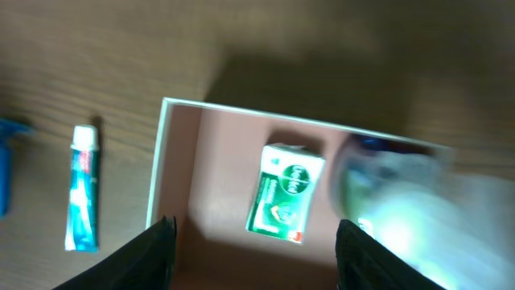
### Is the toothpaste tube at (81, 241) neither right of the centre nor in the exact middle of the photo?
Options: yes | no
yes

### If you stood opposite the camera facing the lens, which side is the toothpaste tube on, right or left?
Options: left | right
right

